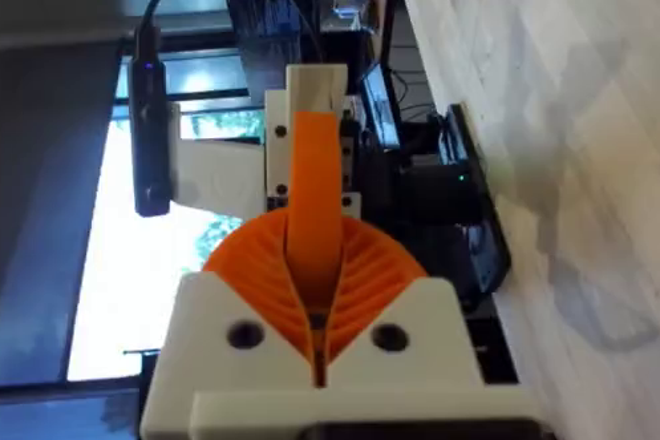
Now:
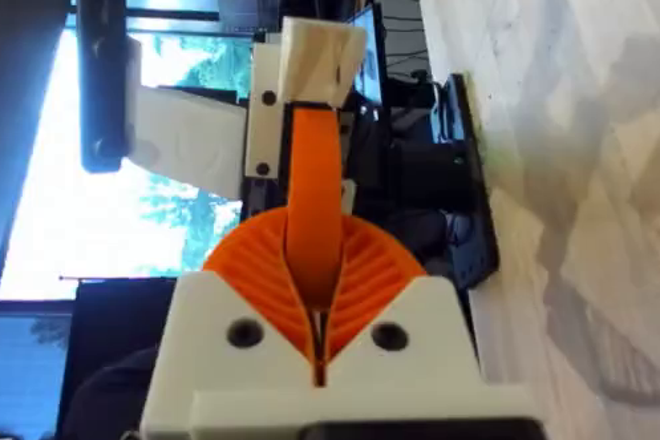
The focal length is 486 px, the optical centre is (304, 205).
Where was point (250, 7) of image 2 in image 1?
[275, 79]
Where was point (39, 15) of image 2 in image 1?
[90, 108]
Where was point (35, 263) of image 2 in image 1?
[100, 339]
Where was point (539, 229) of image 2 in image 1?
[535, 220]
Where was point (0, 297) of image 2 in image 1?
[70, 378]
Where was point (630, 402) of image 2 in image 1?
[624, 348]
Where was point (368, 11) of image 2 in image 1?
[377, 67]
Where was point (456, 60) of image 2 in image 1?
[453, 94]
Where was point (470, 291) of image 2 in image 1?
[494, 293]
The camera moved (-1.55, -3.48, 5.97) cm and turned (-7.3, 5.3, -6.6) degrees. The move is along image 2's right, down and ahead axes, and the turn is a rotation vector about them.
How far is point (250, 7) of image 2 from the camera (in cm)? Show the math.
In image 1: (275, 79)
Lens distortion: small
With the camera's turn undone = (275, 79) rotated by (7.3, -5.3, 6.6) degrees = (247, 4)
Parallax in x = 247 - 250 = -3 px, too small to triangulate
Depth by eye ≈ 205.3 cm
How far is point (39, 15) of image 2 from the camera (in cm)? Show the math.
In image 1: (90, 108)
Lens distortion: small
With the camera's turn undone = (90, 108) rotated by (7.3, -5.3, 6.6) degrees = (42, 6)
Parallax in y = 6 - 15 = -9 px, too small to triangulate
Depth by eye ≈ 309.1 cm
